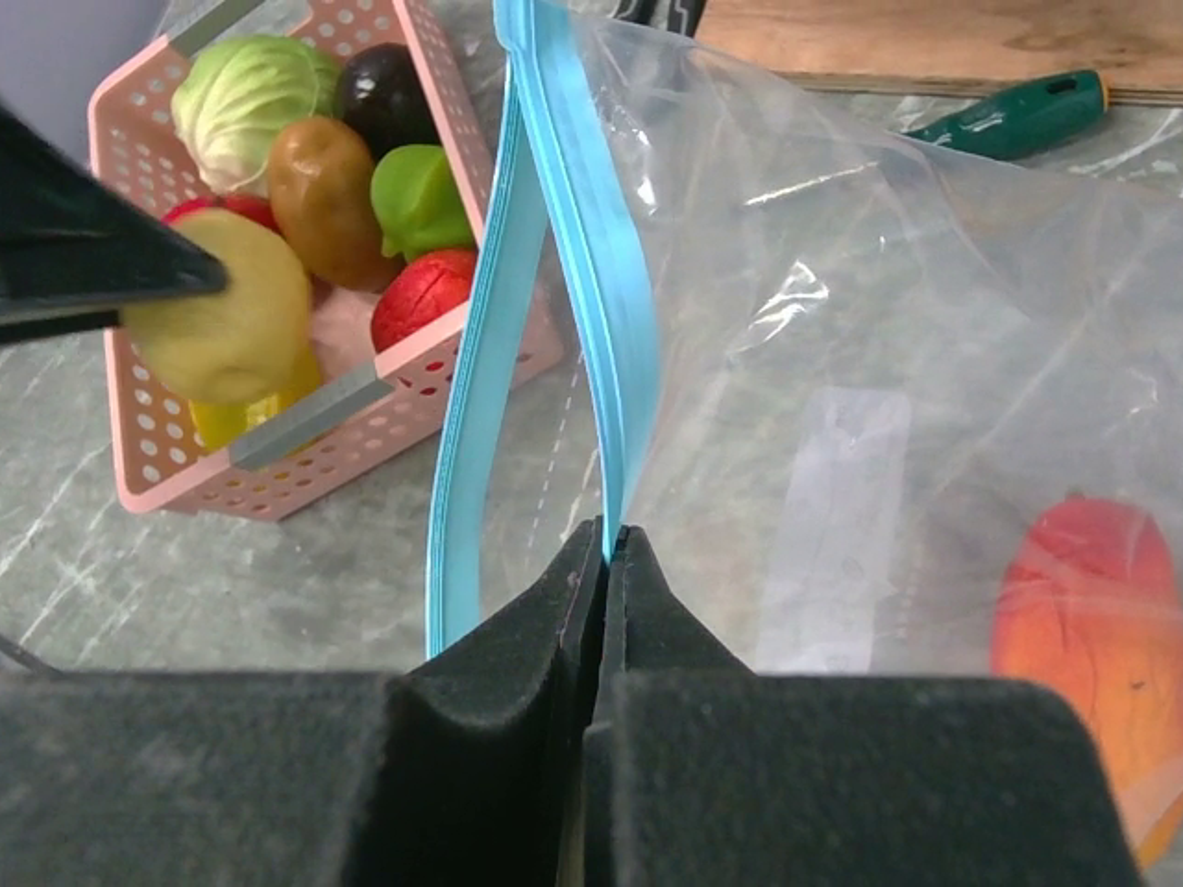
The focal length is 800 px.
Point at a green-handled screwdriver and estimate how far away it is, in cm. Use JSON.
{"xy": [1017, 115], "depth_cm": 32.4}
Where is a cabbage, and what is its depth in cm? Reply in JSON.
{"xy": [250, 93], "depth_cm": 42.5}
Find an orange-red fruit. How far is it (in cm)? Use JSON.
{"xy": [1100, 629], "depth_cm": 27.2}
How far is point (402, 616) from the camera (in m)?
0.39
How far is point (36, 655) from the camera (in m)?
0.47
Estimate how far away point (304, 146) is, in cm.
40.1
